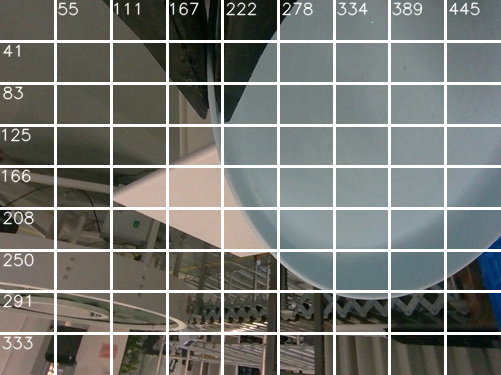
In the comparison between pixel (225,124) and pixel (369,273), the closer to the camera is pixel (225,124).
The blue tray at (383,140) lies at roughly 135 millimetres from the camera.
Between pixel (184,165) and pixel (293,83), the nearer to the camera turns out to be pixel (293,83).
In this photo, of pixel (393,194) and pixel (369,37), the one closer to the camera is pixel (369,37).
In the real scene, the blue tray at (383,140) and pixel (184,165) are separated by 535 millimetres, point to point.
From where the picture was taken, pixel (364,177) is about 136 millimetres away.
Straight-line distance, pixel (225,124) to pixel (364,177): 66 millimetres.
